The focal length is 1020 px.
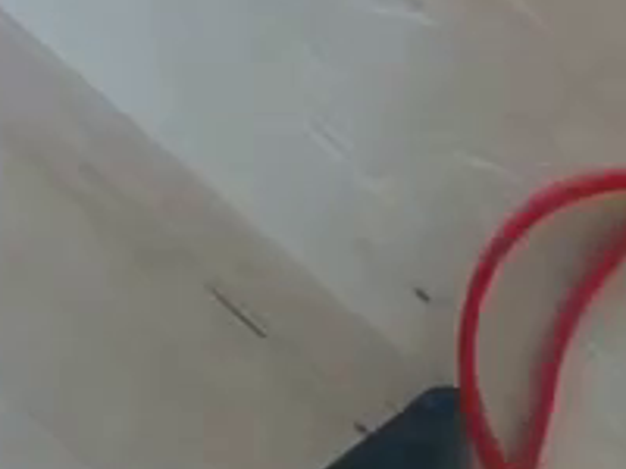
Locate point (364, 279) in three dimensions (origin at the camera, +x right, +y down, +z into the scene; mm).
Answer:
(4, 4, 80)

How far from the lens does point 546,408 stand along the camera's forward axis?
8.0 centimetres

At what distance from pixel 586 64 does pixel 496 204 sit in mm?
13

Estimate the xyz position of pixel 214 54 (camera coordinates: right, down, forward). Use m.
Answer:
(-0.007, -0.013, 0.078)

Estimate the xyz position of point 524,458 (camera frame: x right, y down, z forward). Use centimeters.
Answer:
(1.7, 1.8, 8.1)

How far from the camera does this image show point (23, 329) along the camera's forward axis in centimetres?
8.3

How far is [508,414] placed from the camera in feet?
0.265

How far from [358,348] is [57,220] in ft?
0.079

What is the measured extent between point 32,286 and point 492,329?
0.034 m

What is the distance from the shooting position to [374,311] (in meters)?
0.081

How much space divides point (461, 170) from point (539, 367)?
0.017 meters

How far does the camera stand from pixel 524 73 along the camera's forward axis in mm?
74

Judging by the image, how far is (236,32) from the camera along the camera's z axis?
0.077 meters

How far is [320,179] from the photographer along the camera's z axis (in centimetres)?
7.9

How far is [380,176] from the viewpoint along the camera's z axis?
0.256 feet

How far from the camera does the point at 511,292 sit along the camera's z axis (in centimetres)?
7.8
